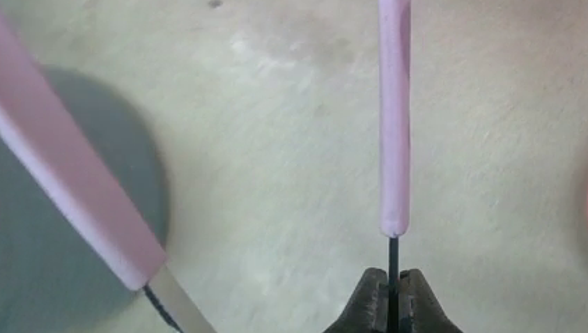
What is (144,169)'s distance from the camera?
0.228m

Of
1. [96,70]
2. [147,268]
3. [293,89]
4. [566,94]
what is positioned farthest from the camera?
[96,70]

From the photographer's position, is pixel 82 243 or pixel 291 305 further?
pixel 291 305

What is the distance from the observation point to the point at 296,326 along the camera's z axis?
0.735 feet

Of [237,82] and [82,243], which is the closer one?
[82,243]

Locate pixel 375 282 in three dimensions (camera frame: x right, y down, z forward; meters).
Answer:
(0.018, 0.025, 0.128)

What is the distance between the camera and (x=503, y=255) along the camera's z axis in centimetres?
19.4

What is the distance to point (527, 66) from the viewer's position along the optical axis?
18.8 centimetres

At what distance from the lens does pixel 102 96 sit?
0.237 metres

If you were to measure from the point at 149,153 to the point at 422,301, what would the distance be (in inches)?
5.78

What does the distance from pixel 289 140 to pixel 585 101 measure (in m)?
0.102

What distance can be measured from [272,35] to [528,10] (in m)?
0.088

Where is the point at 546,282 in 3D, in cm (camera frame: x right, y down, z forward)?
(8.4, 3.8, 18.9)

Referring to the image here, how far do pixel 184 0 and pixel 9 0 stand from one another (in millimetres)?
76

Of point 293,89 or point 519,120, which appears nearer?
point 519,120

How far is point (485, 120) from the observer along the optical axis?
7.65 inches

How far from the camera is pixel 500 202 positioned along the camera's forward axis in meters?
0.193

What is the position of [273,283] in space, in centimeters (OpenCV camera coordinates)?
(-0.7, 4.4, 22.6)

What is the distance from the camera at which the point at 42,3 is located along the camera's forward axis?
0.256 meters

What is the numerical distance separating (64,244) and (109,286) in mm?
36

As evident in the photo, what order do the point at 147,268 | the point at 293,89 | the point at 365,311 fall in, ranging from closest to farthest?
1. the point at 365,311
2. the point at 147,268
3. the point at 293,89

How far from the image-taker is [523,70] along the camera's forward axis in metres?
0.189

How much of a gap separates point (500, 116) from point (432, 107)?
0.075 feet
